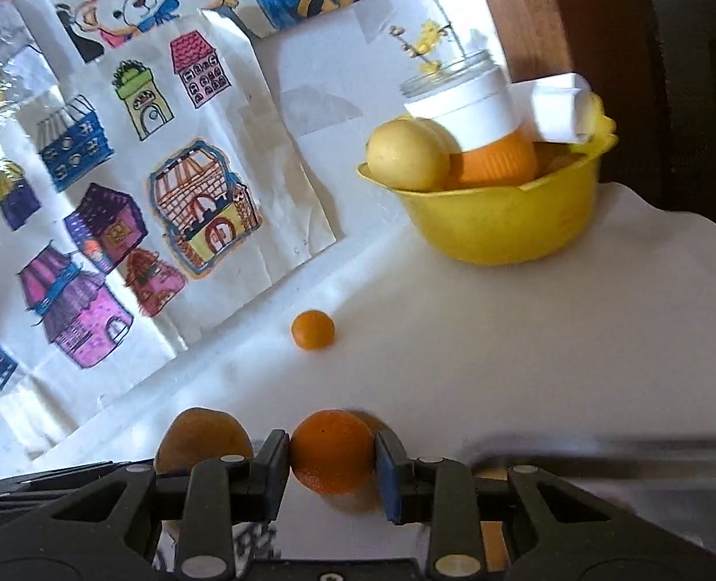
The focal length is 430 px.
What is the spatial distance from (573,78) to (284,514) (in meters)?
0.389

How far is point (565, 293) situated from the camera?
301mm

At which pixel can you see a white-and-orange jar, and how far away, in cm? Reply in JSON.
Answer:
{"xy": [486, 131], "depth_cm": 29.1}

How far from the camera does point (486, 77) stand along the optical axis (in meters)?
0.274

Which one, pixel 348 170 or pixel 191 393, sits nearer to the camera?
pixel 191 393

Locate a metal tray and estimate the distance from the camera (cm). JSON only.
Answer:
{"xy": [674, 472], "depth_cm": 16.4}

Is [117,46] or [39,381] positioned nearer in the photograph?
[117,46]

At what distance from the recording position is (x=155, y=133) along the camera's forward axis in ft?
0.990

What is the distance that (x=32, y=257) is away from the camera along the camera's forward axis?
274mm

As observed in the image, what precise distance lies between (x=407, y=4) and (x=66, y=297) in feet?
1.338

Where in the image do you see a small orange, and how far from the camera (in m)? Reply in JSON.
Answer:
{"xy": [332, 452], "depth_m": 0.131}

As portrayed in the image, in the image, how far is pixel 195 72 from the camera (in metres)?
0.299

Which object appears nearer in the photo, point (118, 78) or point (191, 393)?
point (118, 78)

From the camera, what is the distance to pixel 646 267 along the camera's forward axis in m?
0.286

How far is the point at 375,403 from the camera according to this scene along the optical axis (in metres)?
0.292

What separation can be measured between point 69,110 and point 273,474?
0.311 m

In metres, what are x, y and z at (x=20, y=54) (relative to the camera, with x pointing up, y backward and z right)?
(0.191, -0.216, -0.247)

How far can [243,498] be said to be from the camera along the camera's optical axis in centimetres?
8.7

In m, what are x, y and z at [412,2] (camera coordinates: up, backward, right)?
(0.281, -0.351, 0.056)

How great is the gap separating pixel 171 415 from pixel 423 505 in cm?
32.9
